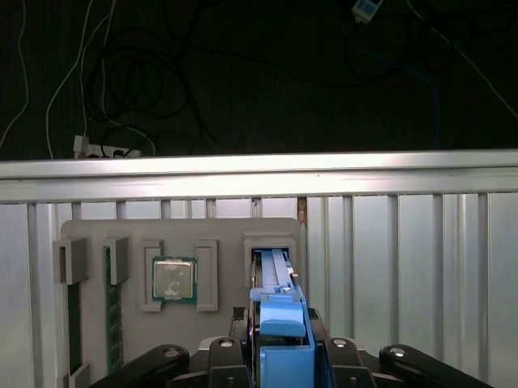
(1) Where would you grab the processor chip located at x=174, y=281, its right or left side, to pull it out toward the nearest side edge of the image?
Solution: left
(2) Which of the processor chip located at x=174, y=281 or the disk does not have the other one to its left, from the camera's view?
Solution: the processor chip
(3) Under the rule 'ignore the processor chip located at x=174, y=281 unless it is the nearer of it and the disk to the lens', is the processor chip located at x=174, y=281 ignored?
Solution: yes
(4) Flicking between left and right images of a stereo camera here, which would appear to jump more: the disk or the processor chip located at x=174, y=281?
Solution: the disk
